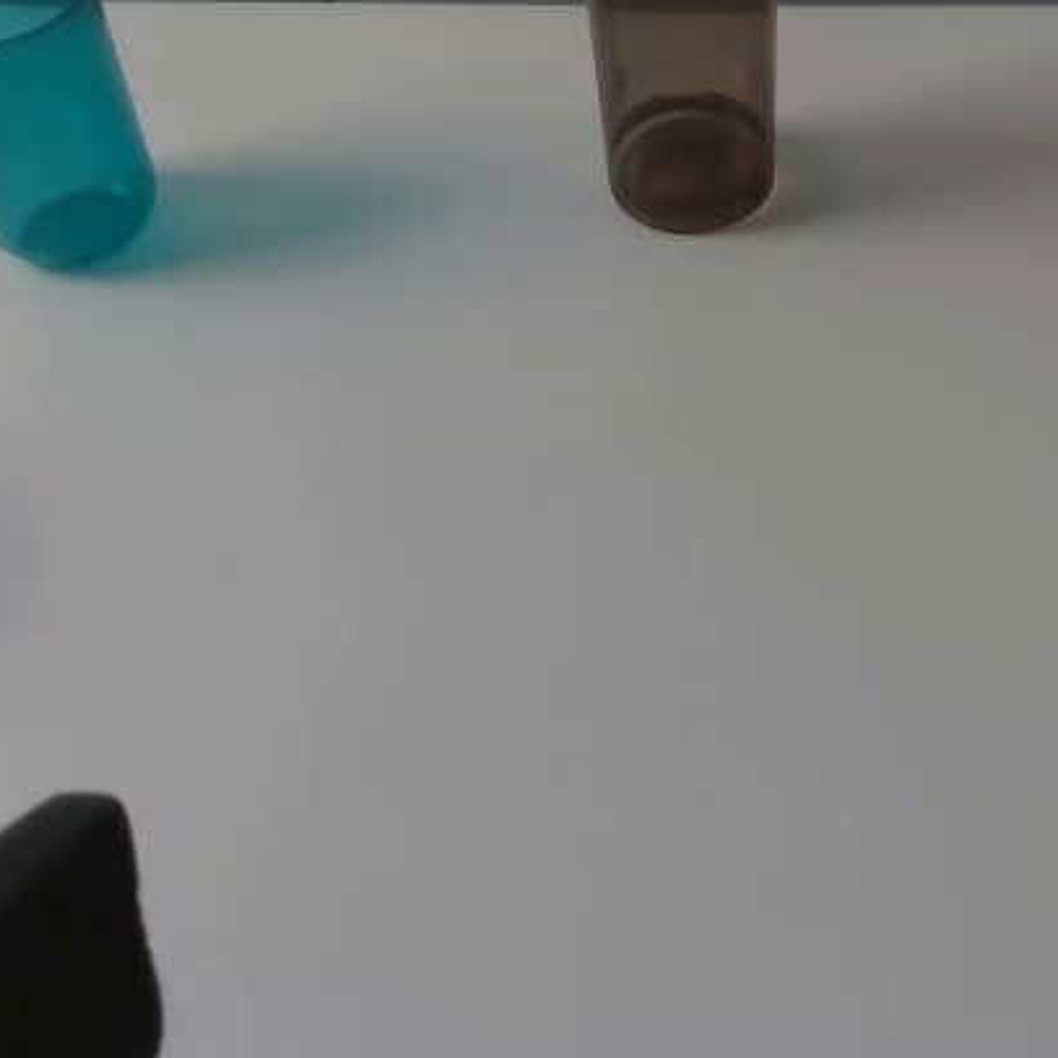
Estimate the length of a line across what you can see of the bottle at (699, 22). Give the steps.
Physical span ≈ 5.4 cm
Opposite edges: (591, 22), (775, 22)
Span in pixels = 775 - 591 = 184 px
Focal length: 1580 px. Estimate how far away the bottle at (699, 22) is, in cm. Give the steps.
Distance from the camera = focal length · physical span / span in pixels = 1580 · 5.4 / 184 = 46.4 cm
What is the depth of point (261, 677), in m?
0.375
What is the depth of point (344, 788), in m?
0.351
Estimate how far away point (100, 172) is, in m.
0.479
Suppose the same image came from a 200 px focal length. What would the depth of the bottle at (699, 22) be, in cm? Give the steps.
Distance from the camera = focal length · physical span / span in pixels = 200 · 5.4 / 184 = 5.9 cm
